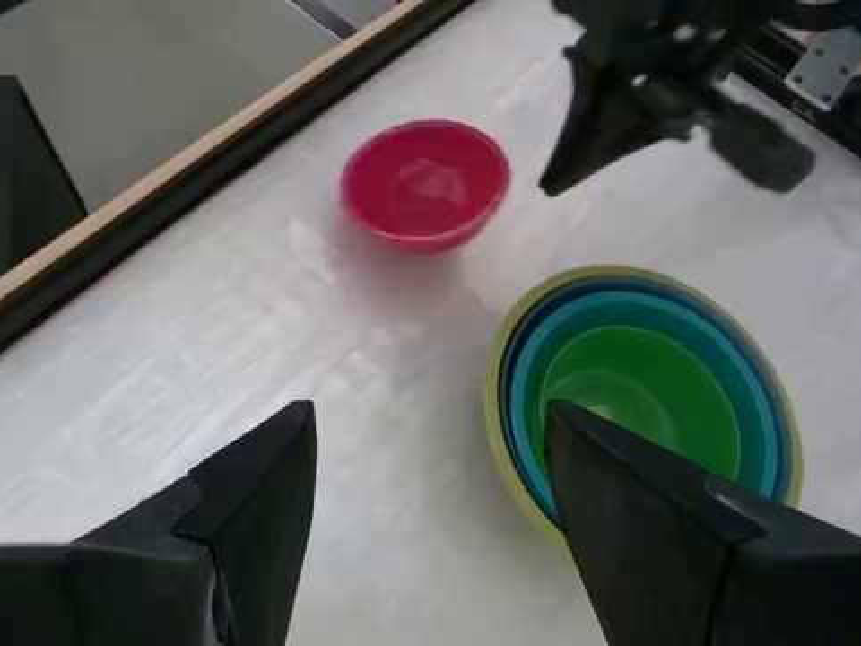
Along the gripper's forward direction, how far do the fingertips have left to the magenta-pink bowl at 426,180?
35.6 cm
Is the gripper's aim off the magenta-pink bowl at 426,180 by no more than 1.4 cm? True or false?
false
